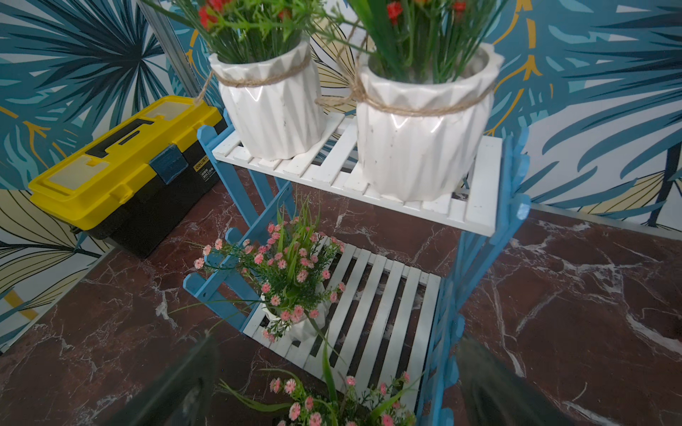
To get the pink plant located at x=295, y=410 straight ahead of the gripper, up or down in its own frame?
Down.
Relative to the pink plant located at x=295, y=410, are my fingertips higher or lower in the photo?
Higher.
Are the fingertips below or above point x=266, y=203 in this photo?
Below.
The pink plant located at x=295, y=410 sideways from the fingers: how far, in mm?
Left by 44 millimetres.
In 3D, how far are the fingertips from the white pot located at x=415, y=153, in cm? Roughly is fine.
11 centimetres.
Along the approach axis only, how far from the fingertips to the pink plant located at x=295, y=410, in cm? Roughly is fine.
7 centimetres.
